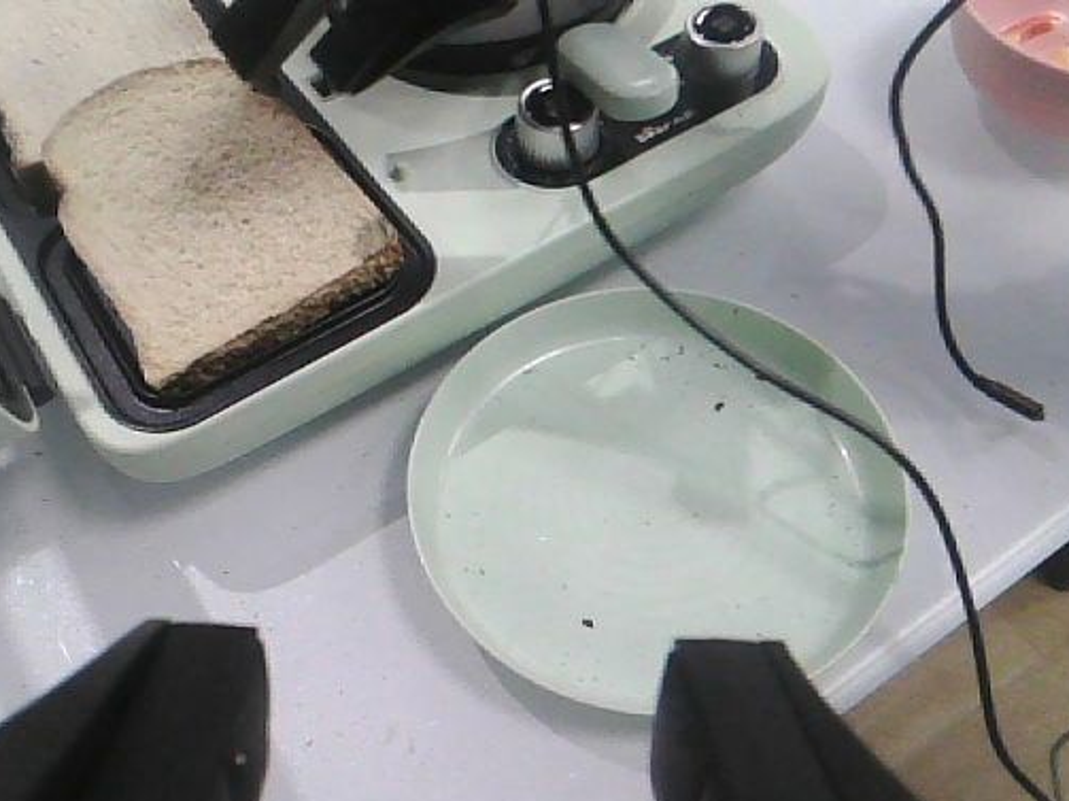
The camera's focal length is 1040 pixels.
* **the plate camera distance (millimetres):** 410
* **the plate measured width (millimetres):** 180
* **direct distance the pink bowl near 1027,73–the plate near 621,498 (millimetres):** 258
